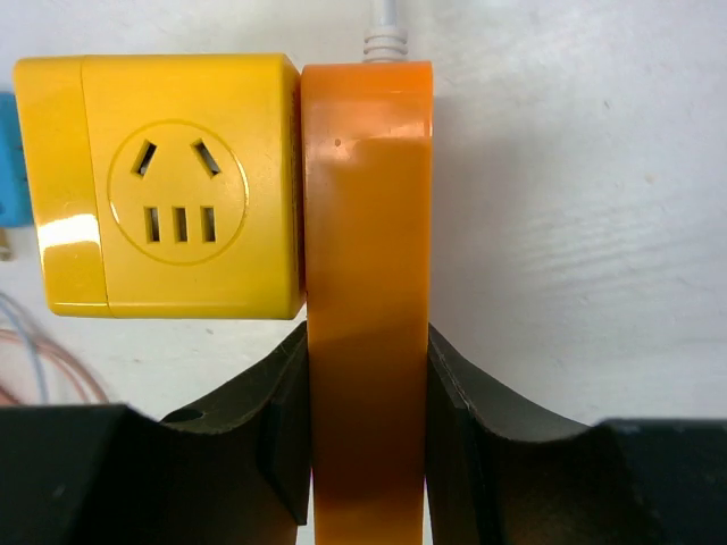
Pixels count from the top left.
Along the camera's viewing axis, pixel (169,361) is 20.8 centimeters out.
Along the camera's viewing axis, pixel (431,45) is 14.4 centimeters out.
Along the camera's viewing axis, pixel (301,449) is 11.3 centimeters out.
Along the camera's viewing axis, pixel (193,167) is 9.6 centimeters out.
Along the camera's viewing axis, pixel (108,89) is 9.4 centimeters out.
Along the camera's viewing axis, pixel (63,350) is 22.2 centimeters out.
